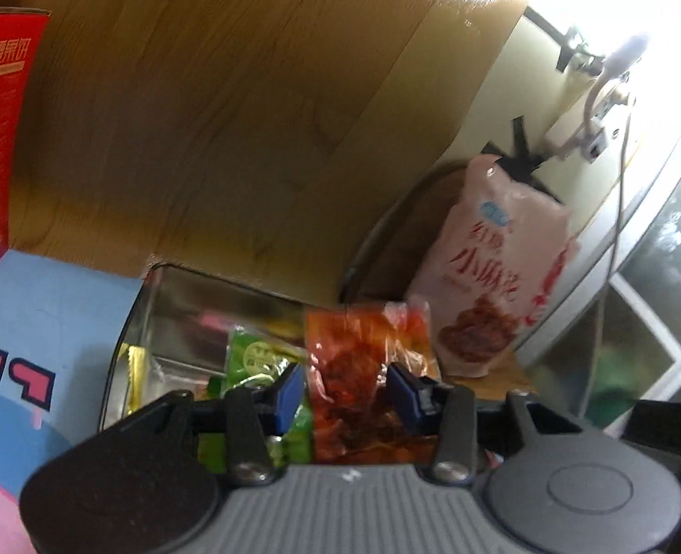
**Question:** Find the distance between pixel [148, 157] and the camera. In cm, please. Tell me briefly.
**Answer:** Pixel [148, 157] sits 22.9cm from the camera.

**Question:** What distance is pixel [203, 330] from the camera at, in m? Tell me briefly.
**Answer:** The distance from the camera to pixel [203, 330] is 0.186m.

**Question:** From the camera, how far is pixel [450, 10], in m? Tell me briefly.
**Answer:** In camera coordinates, pixel [450, 10] has a depth of 0.207m.

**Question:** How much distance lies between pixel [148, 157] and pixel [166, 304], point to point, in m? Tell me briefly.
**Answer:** A straight line from pixel [148, 157] to pixel [166, 304] would be 0.137m long.

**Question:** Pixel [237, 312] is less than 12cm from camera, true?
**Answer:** no

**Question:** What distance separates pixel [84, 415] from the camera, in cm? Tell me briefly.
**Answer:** From where the picture was taken, pixel [84, 415] is about 14.3cm away.

